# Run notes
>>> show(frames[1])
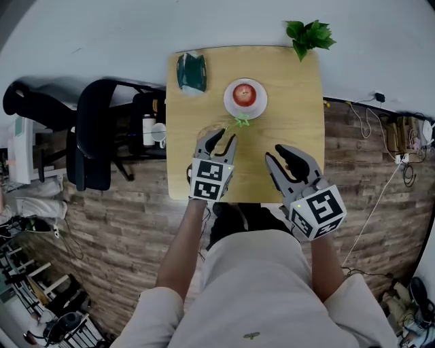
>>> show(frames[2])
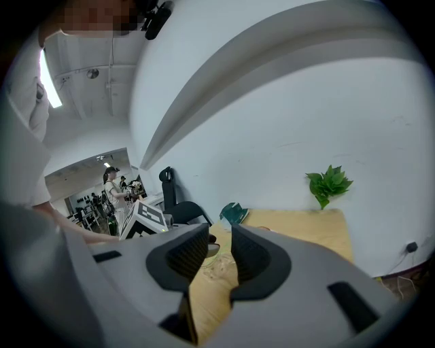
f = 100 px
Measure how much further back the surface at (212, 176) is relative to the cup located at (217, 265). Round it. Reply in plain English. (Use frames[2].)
Just about 47 cm.
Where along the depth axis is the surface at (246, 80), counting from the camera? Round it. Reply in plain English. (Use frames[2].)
Roughly 38 cm.
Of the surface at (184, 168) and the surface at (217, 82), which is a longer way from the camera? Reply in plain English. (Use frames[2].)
The surface at (184, 168) is more distant.
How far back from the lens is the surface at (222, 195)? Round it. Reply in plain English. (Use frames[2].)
Its depth is about 74 cm.
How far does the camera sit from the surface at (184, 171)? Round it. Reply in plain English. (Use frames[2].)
101 cm, roughly.
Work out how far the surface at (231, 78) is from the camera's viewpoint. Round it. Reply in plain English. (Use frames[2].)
The surface at (231, 78) sits about 42 cm away.
